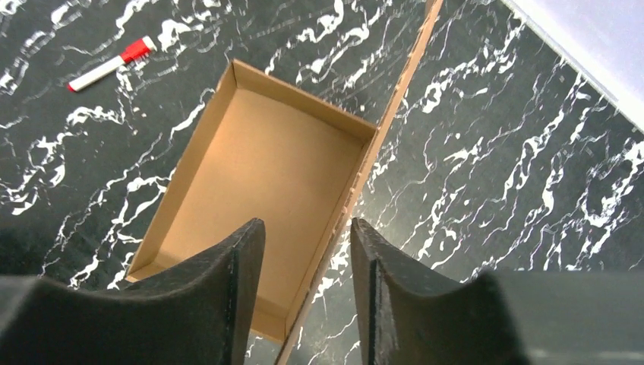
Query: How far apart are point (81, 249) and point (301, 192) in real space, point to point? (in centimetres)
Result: Approx. 27.0 centimetres
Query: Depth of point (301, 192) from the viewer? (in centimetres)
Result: Approx. 41.8 centimetres
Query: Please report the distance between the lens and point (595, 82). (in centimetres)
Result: Approx. 47.0 centimetres
